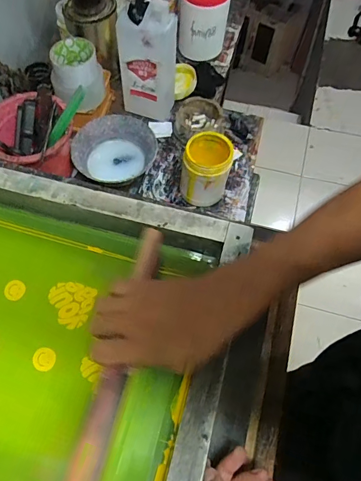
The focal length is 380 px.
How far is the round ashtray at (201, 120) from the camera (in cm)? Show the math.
Edges: (173, 121), (224, 121)
Real size ≈ 10.2 cm
Size in pixels = 224 − 173 = 51 px
Depth = focal length × real size ÷ size in pixels = 380 × 10.2 ÷ 51 = 76.0 cm
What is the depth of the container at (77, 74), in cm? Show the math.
Edges: (79, 37), (79, 111)
Real size ≈ 14.4 cm
Size in pixels = 111 − 37 = 74 px
Depth = focal length × real size ÷ size in pixels = 380 × 14.4 ÷ 74 = 73.9 cm
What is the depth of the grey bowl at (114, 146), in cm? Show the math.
Edges: (70, 150), (157, 150)
Real size ≈ 16.5 cm
Size in pixels = 157 − 70 = 87 px
Depth = focal length × real size ÷ size in pixels = 380 × 16.5 ÷ 87 = 72.1 cm
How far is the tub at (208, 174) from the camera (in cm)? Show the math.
Edges: (216, 131), (192, 206)
Real size ≈ 13.9 cm
Size in pixels = √((216 − 192)² + (206 − 131)²) = 79 px
Depth = focal length × real size ÷ size in pixels = 380 × 13.9 ÷ 79 = 66.9 cm
